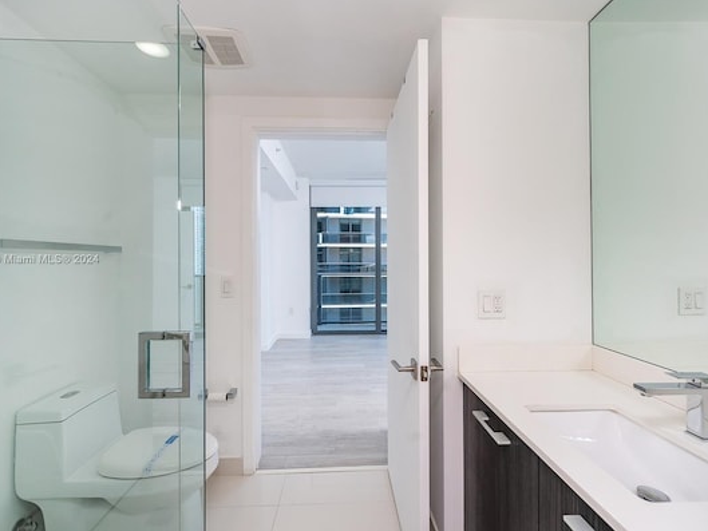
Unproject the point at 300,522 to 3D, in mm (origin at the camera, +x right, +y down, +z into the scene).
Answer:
(-260, 1252, 1809)

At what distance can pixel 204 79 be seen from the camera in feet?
5.91

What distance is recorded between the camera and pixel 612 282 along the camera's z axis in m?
1.44

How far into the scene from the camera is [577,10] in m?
1.45

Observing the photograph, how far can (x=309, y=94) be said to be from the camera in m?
2.18

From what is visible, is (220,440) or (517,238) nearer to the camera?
(517,238)

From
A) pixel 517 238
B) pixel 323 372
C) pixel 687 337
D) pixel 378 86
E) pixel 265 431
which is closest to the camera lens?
pixel 687 337

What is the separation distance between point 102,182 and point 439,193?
1.41m

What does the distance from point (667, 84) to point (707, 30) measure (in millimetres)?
171

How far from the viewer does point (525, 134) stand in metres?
1.51

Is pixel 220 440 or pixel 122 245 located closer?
pixel 122 245

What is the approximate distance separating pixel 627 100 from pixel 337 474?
7.62 ft

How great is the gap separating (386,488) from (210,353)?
1260 millimetres

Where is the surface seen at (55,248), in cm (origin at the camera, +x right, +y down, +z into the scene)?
(-108, -6, 133)

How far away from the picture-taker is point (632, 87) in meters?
1.34

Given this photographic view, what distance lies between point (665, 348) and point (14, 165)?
2.26 m

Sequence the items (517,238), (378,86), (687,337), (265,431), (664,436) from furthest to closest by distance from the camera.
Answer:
(265,431), (378,86), (517,238), (687,337), (664,436)

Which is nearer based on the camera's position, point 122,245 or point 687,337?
point 687,337

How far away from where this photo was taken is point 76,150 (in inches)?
56.0

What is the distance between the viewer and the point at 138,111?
1604 millimetres

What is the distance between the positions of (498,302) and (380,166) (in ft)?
12.2

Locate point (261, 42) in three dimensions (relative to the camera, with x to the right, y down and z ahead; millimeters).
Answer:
(-423, -1027, 1671)

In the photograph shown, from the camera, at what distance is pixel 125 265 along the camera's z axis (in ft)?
5.15
